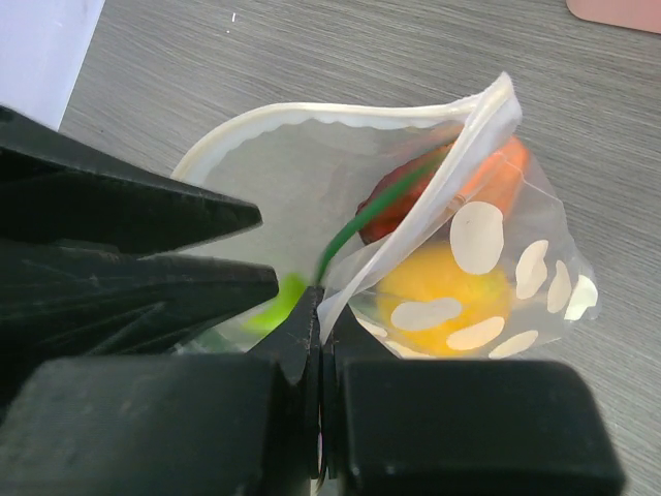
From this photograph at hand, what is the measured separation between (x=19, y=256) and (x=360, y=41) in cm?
39.8

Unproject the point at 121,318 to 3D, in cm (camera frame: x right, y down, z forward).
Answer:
(-5.5, 1.9, 10.5)

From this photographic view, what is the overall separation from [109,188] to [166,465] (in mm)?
100

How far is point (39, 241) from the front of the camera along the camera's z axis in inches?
4.50

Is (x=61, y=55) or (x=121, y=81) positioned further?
(x=61, y=55)

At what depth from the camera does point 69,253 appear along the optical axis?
0.09 metres

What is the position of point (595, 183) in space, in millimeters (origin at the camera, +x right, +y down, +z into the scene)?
(209, -51, 318)

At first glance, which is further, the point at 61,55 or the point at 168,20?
the point at 61,55

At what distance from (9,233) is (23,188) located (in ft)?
0.06

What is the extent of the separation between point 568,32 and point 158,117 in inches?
18.12

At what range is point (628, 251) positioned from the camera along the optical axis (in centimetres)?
30.7

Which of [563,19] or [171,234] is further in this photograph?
[563,19]

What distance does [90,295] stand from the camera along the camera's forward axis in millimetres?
88

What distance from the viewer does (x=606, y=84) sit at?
31.8 centimetres

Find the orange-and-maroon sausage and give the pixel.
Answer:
[494,177]

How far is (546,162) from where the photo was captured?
1.093ft

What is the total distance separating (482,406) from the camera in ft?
0.10

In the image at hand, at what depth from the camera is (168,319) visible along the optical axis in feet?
0.38
